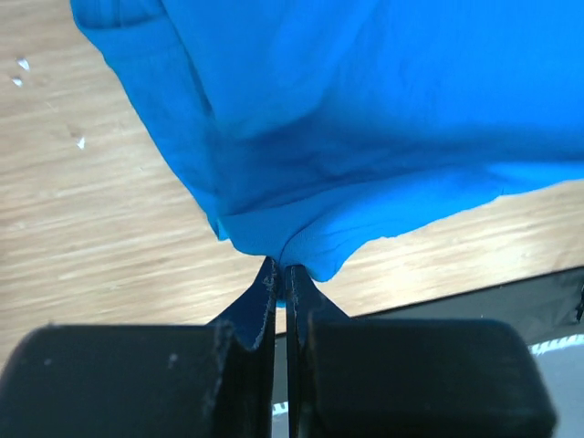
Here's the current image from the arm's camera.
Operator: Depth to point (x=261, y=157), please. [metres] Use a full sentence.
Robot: Point (x=261, y=157) is at a depth of 0.233 m.
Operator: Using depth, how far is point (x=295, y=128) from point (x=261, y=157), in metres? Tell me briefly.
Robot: Straight-line distance, point (x=295, y=128) to point (x=261, y=157): 0.029 m.
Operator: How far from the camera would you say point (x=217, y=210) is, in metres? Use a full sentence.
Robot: From the lens, point (x=217, y=210) is about 0.246 m away.
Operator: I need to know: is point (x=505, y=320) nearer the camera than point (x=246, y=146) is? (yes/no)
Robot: No
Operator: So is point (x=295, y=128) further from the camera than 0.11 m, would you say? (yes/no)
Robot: Yes
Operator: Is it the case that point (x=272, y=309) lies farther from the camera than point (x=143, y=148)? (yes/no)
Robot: No
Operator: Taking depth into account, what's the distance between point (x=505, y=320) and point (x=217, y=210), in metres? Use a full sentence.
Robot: In the real scene, point (x=505, y=320) and point (x=217, y=210) are separated by 0.330 m, point to point.
